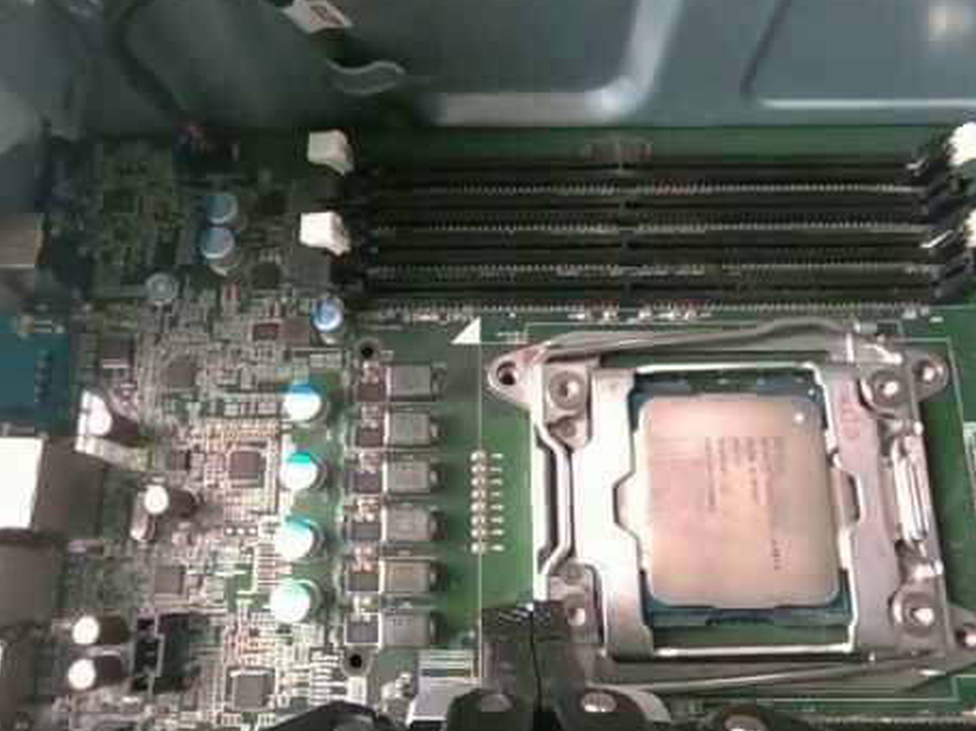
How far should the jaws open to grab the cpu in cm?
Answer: 4.4 cm
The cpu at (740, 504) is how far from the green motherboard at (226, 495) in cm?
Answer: 11.0 cm
